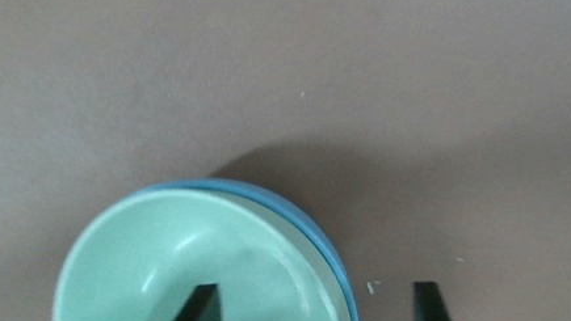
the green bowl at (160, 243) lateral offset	left: 0.07 m
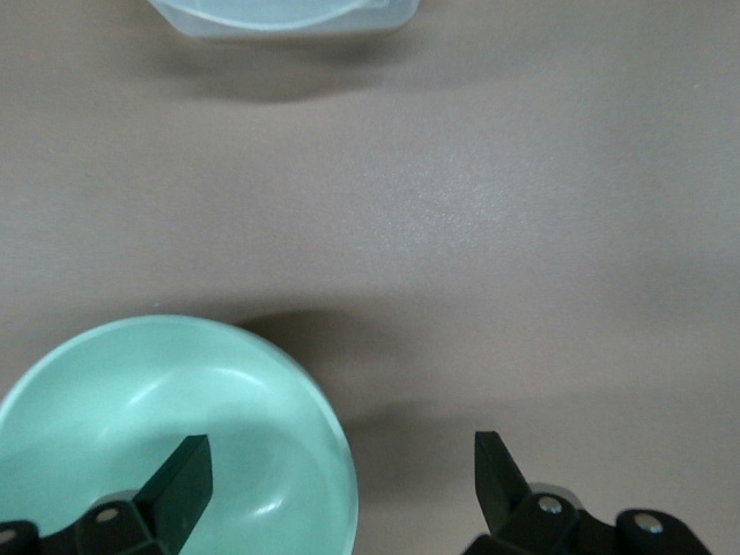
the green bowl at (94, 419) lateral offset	left: 0.11 m
